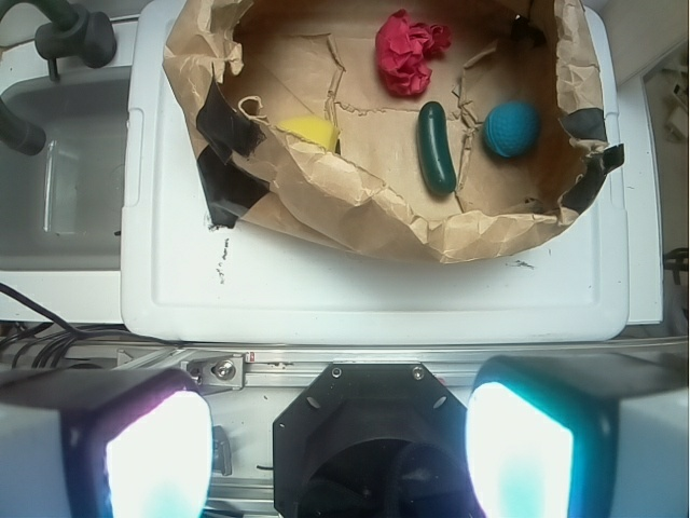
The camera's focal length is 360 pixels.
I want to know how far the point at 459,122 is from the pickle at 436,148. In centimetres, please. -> About 4.3 cm.
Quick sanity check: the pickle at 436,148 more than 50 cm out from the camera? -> no
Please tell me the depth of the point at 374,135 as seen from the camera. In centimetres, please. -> I'd estimate 27.9 cm.
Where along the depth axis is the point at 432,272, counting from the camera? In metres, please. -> Its depth is about 0.282 m.
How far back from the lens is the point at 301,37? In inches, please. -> I'd say 11.2 in.
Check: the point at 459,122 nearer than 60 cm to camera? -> yes
